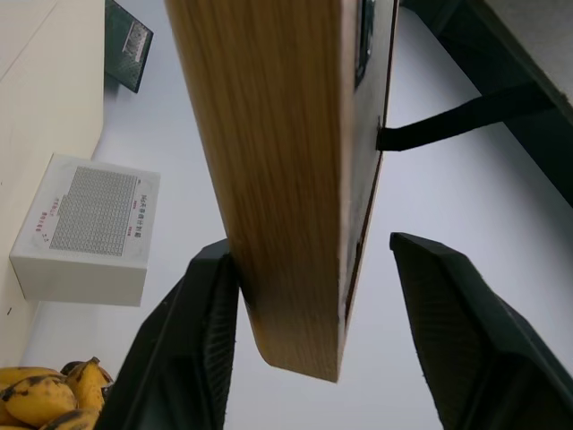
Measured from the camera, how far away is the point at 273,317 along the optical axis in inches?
3.58

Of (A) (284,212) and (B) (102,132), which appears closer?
(A) (284,212)

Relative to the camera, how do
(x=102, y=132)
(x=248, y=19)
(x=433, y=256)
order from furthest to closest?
(x=102, y=132) → (x=433, y=256) → (x=248, y=19)

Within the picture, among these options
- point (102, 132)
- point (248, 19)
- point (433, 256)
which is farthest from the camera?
point (102, 132)

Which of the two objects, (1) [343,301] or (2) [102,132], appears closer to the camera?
(1) [343,301]

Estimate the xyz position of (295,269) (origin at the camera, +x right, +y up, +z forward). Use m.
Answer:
(0.002, -0.012, 0.075)

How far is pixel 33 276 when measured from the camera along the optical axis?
15.81 inches

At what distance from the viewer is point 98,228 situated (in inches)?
17.12

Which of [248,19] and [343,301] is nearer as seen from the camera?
[248,19]

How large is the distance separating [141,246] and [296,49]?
1.439ft

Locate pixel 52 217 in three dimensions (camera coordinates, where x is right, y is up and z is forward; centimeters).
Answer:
(-27.9, -0.4, 41.8)

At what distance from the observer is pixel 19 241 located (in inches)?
15.20

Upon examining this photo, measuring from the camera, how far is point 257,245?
7.4cm

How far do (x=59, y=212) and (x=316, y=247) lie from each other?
454 millimetres

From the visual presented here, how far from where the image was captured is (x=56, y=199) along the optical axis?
0.43 meters

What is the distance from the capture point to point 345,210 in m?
0.06

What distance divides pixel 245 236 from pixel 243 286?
1.9cm

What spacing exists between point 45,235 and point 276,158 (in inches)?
17.30

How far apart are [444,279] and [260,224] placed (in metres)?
0.04

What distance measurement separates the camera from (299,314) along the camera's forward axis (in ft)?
0.29

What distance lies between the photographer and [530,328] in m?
0.06

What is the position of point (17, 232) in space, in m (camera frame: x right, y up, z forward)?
(-0.299, -0.021, 0.389)
